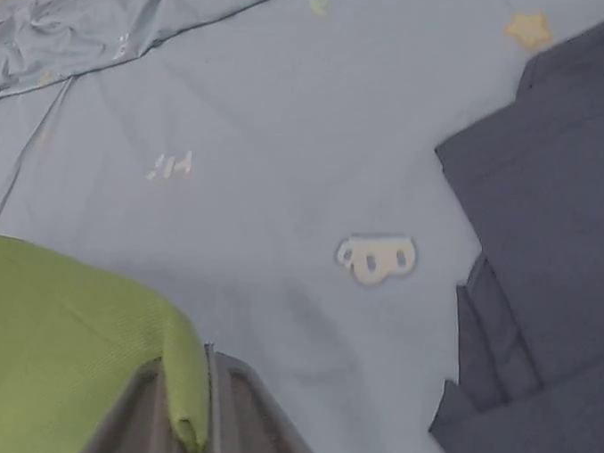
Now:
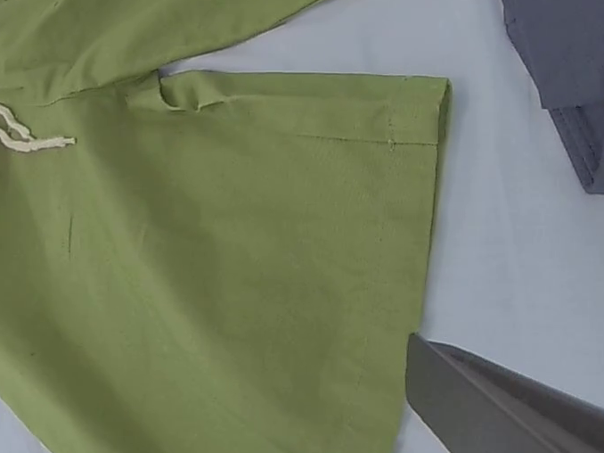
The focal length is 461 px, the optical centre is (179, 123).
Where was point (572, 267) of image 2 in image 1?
out of view
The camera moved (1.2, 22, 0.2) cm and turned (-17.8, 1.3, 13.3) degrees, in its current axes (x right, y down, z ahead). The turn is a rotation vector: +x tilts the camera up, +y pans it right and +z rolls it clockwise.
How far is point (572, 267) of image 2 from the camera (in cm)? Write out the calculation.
Same point in image 1: out of view, so can't triangulate
Depth ≈ 13.8 cm
